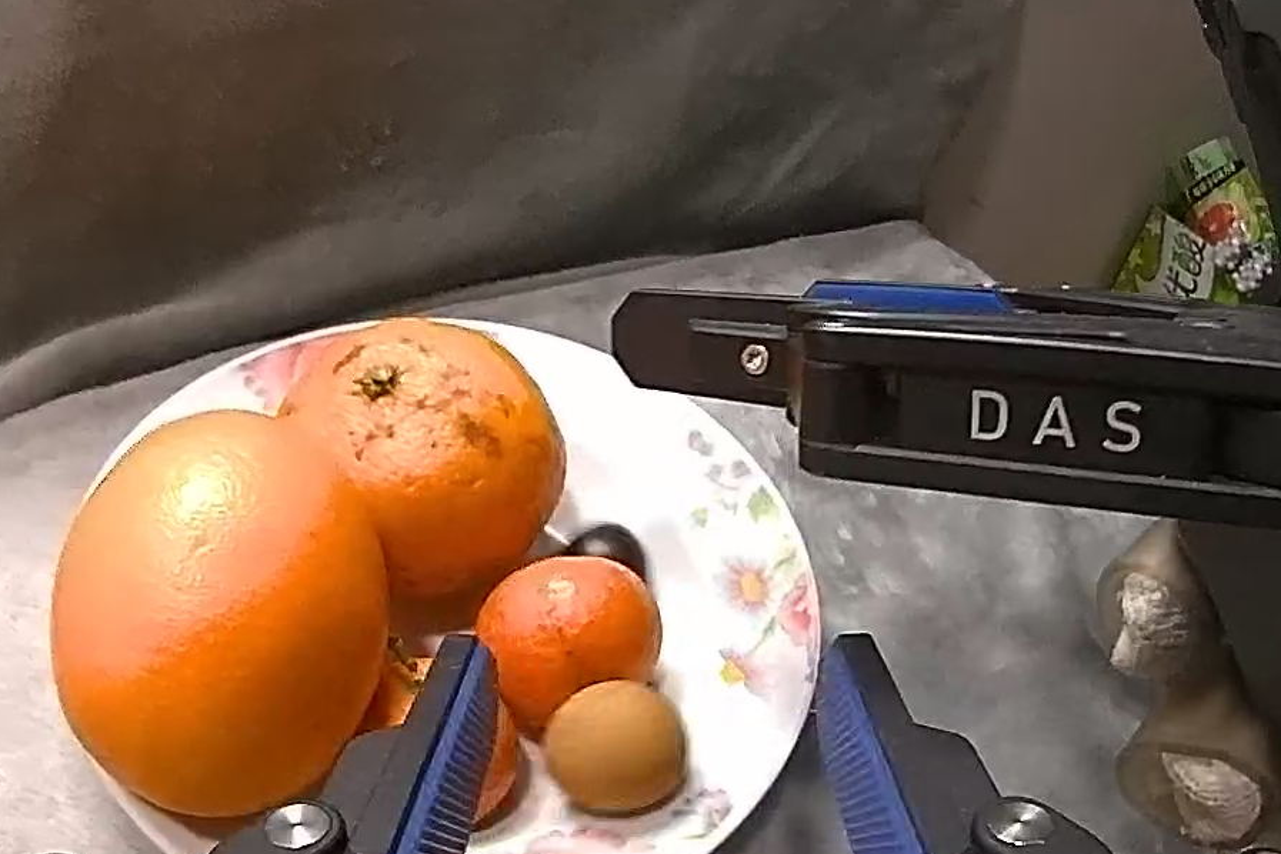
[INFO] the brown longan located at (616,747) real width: 2.7 cm
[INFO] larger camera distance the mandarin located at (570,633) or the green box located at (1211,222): the green box
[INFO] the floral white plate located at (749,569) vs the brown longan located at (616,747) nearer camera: the brown longan
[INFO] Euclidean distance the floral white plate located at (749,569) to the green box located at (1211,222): 62.6 cm
